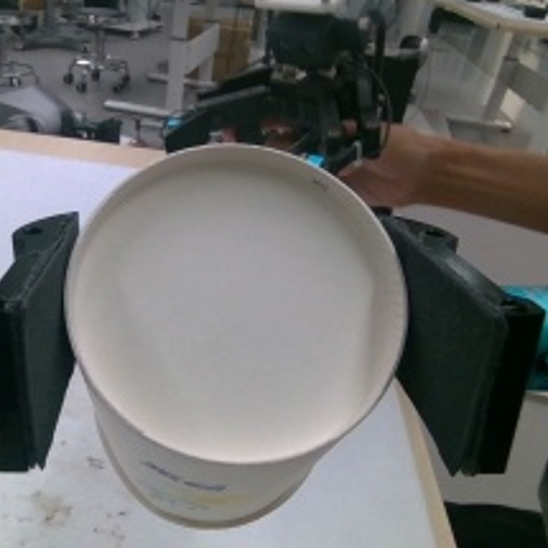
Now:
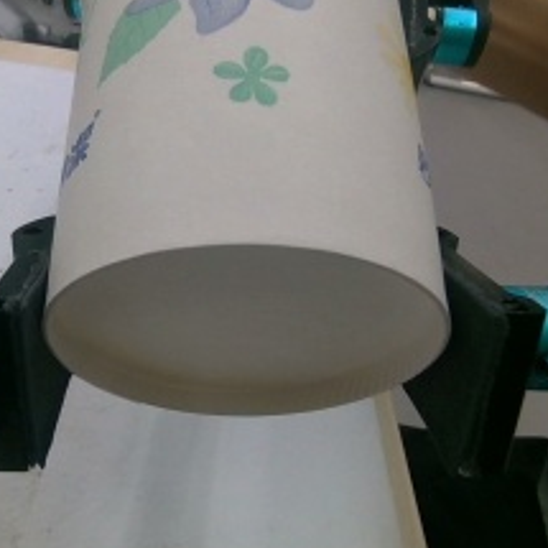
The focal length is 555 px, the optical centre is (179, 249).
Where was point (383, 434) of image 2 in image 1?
[428, 505]
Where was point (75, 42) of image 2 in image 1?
[108, 127]
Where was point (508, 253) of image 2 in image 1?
hidden
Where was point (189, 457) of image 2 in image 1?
[253, 524]
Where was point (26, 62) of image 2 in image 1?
[79, 158]
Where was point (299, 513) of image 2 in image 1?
out of view
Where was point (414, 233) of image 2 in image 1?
moved
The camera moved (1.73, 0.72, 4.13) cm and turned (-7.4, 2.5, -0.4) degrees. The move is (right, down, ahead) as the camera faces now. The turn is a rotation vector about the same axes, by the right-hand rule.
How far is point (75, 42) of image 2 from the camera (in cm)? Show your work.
Match in image 1: (108, 127)
Lens distortion: small
Without the rotation = (108, 127) rotated by (7.4, -2.5, 0.4) degrees = (81, 47)
Parallax in x = 81 − 75 = 6 px, too small to triangulate
Depth by eye ≈ 191.3 cm
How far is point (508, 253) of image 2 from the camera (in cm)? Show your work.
Match in image 1: hidden, so can't triangulate
Depth by eye ≈ 160.0 cm
